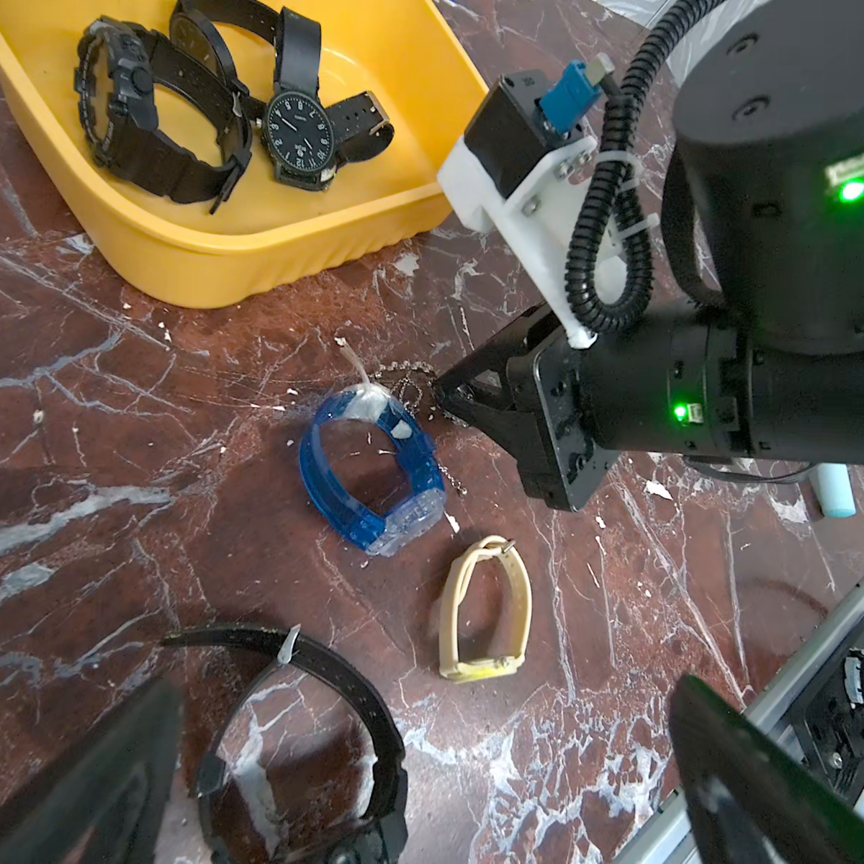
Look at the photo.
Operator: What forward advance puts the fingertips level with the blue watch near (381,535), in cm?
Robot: 10.8 cm along the approach axis.
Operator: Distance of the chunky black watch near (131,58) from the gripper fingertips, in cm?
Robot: The fingertips are 24.9 cm from the chunky black watch near (131,58).
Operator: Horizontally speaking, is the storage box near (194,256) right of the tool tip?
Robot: no
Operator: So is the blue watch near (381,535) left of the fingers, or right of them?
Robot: Left for the blue watch near (381,535).
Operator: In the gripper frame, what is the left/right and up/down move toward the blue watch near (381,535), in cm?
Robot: To line the gripper up with the blue watch near (381,535) in its own frame, it should move 2.1 cm to the left and 4.7 cm down.
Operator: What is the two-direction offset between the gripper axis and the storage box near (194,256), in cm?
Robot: The in-plane displacement from the gripper axis to the storage box near (194,256) amounts to 8.9 cm to the left and 6.0 cm up.
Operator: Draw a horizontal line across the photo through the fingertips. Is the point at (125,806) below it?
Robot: Yes.
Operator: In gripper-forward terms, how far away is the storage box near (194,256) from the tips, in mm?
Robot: Still 130 mm.
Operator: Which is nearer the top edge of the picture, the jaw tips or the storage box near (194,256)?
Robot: The storage box near (194,256) is closer to the top edge than the jaw tips.
